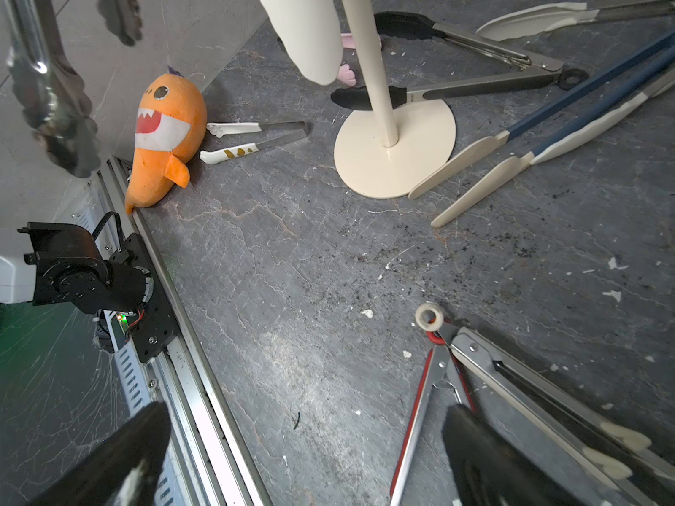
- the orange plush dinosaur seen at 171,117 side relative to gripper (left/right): left
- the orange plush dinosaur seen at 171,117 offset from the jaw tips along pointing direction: 38.1 cm
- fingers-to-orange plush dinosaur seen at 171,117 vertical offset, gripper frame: up 7.0 cm
